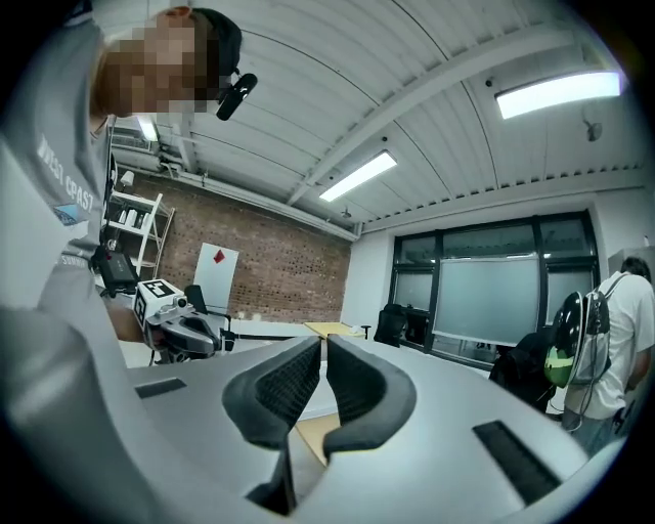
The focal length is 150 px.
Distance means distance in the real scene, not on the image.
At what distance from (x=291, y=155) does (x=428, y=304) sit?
10.946 feet

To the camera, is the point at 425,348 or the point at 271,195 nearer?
the point at 425,348

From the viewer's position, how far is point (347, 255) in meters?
4.027

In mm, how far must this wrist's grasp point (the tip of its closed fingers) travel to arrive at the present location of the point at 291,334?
3452

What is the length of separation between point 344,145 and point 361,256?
2.662 metres

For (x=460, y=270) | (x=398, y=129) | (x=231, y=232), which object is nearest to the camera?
(x=398, y=129)

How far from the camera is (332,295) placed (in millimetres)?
3743

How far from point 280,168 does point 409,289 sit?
322.7 centimetres

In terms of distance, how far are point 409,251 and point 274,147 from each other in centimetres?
313.7

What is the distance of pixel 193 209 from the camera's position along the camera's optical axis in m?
2.242

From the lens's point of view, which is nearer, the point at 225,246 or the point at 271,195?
the point at 225,246

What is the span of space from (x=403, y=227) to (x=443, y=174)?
1349mm

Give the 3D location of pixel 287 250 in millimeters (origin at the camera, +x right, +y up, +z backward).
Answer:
(-806, 231, -3185)

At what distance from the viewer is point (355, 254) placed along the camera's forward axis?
3.928 metres

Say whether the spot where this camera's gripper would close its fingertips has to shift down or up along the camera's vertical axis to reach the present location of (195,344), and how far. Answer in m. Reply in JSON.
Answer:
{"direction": "down", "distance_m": 0.073}

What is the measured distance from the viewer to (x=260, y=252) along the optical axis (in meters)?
2.887

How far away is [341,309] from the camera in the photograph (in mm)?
3876

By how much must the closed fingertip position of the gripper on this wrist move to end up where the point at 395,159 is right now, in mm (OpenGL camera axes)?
(704, 1071, -1198)

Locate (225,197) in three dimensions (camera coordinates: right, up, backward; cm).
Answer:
(-191.0, 123.1, -254.6)

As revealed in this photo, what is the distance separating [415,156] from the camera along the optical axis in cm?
152.4

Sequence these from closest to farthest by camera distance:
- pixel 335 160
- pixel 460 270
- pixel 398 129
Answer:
pixel 398 129 → pixel 335 160 → pixel 460 270

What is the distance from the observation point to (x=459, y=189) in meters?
1.797

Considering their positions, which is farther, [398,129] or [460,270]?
[460,270]

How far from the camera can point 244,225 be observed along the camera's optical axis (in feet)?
8.956

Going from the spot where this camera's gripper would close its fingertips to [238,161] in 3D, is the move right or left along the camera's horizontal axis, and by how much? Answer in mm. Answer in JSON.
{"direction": "left", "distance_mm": 1401}

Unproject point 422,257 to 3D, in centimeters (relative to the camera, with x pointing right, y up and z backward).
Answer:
(194.9, 7.8, -283.6)

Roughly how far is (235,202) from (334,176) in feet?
6.295
